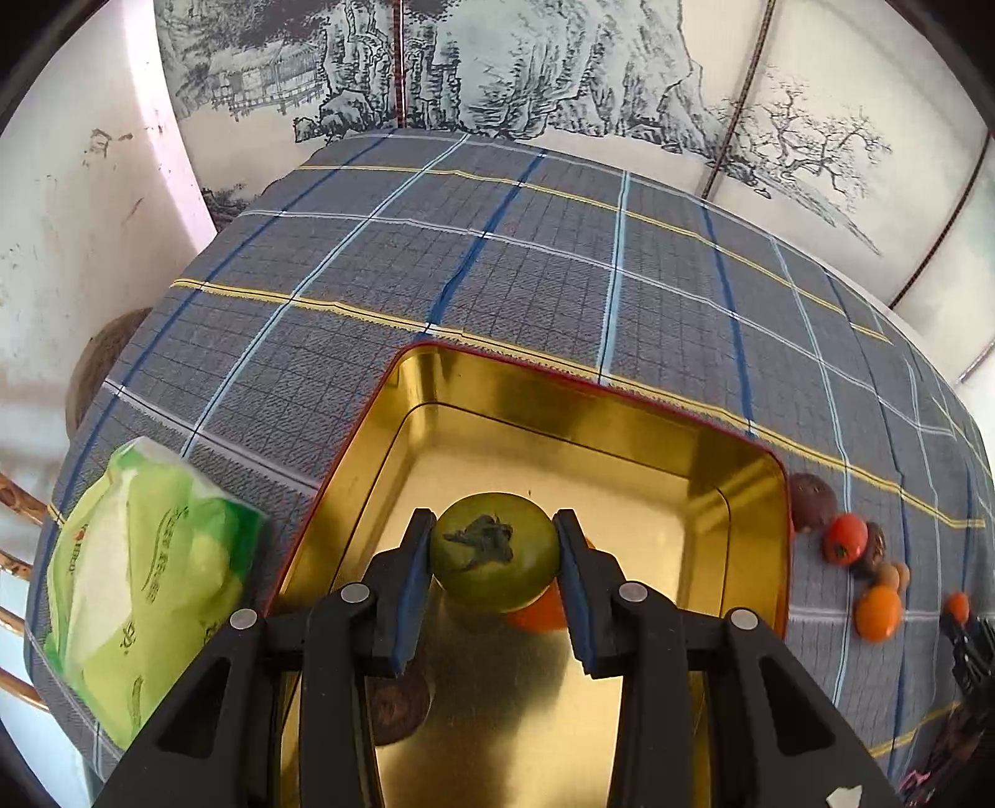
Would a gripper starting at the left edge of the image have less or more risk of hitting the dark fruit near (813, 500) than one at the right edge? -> less
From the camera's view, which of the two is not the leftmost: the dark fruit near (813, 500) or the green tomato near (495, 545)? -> the dark fruit
